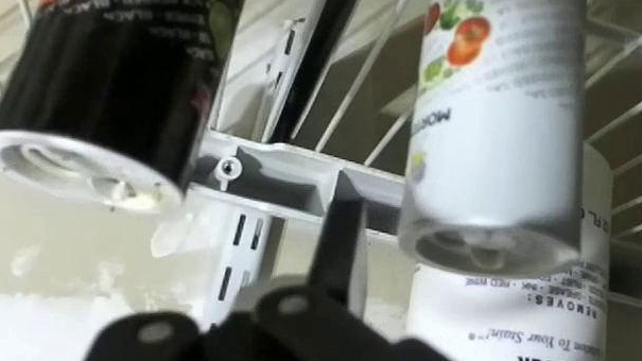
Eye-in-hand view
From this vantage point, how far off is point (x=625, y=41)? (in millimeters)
243 millimeters.

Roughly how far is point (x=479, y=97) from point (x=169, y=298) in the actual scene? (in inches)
13.0 inches.

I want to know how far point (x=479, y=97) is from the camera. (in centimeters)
16.6 centimeters.

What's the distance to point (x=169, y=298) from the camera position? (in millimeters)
461 millimeters.

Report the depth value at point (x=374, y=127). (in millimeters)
498 millimeters.

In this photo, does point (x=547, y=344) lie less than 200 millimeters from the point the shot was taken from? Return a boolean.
False

